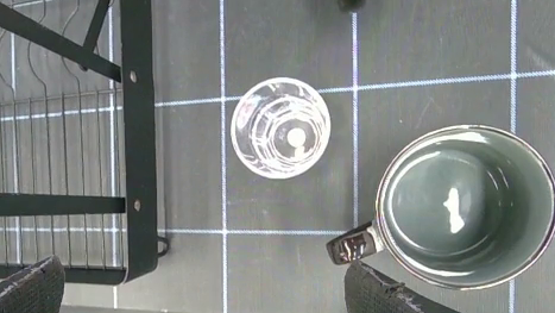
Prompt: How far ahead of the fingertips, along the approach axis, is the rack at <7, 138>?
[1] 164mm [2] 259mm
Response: 2

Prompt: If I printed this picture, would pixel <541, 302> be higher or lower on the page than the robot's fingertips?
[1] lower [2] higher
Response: 1

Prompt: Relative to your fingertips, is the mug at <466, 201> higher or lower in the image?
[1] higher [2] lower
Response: 1

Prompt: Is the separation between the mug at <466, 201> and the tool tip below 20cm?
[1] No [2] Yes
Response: 1

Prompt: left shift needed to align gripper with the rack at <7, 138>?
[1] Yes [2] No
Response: 1

